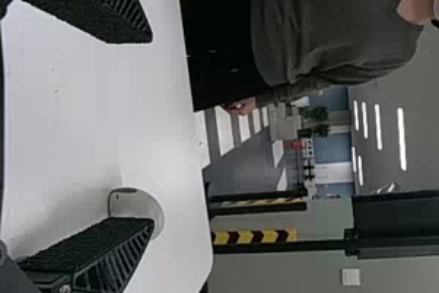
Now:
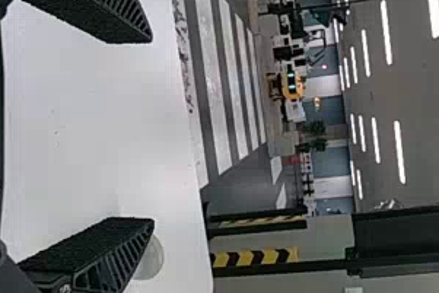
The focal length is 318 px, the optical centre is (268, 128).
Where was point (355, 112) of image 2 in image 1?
[358, 99]
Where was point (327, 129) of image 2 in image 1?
[330, 114]
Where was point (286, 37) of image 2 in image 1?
hidden
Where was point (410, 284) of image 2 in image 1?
[407, 267]
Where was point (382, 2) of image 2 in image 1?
out of view
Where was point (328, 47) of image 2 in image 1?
hidden
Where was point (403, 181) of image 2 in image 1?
[404, 168]
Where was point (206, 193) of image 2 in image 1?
[207, 173]
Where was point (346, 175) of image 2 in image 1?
[347, 161]
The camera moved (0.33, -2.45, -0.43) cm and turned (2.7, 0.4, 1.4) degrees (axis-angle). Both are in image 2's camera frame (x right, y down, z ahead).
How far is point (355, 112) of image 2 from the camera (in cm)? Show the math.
In image 1: (358, 99)
Lens distortion: small
Without the rotation = (358, 99) rotated by (-2.7, -0.4, -1.4) degrees = (355, 112)
Disparity in x = 355 - 355 = 0 px, too small to triangulate
Estimated depth ≈ 953.6 cm
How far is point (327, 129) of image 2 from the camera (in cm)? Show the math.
In image 1: (330, 114)
Lens distortion: small
Without the rotation = (330, 114) rotated by (-2.7, -0.4, -1.4) degrees = (327, 128)
Disparity in y = 128 - 129 = -1 px, too small to triangulate
Estimated depth ≈ 1077.6 cm
